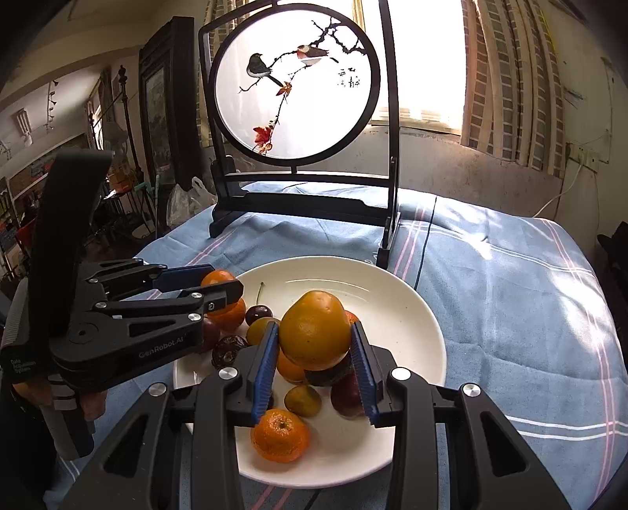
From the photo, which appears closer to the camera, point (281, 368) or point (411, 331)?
point (281, 368)

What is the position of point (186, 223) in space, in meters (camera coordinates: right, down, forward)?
(-0.302, -0.102, 0.504)

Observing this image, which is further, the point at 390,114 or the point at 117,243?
the point at 117,243

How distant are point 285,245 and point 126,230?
283.2 centimetres

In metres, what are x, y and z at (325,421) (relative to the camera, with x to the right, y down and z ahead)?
(0.009, 0.126, 0.169)

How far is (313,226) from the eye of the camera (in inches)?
17.56

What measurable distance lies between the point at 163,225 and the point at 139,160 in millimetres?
696

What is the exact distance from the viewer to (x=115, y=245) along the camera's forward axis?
2122 millimetres

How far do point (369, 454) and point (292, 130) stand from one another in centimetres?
42.2

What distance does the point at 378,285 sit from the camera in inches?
10.54

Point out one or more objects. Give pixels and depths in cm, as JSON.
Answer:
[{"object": "yellow-green fruit", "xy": [302, 399], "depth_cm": 16.5}, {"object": "larger yellow-orange fruit", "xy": [316, 330], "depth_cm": 10.9}, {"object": "stemmed tangerine", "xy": [280, 436], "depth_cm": 13.4}]

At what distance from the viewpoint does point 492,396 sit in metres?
0.160

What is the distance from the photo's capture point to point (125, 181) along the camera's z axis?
1.834 meters

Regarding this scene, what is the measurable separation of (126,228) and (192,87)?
198.1 cm

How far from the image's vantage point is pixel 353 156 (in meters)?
0.999

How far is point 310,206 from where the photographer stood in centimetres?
41.3

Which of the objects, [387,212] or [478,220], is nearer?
[387,212]

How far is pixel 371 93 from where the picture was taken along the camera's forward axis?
0.893 feet
